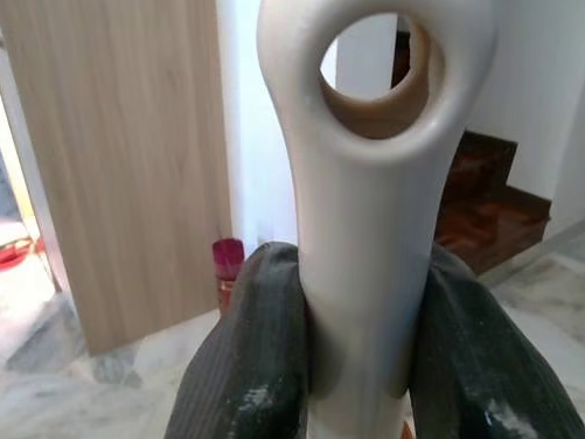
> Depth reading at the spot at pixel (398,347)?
76 mm.
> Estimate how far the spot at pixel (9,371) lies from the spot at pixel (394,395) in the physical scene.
1349 mm.
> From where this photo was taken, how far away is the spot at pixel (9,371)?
1182 mm.
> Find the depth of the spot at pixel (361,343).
74 mm.
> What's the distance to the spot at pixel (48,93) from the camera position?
962 mm.
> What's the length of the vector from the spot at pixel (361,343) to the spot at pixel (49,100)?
1048 mm.
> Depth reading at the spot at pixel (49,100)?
967 mm.
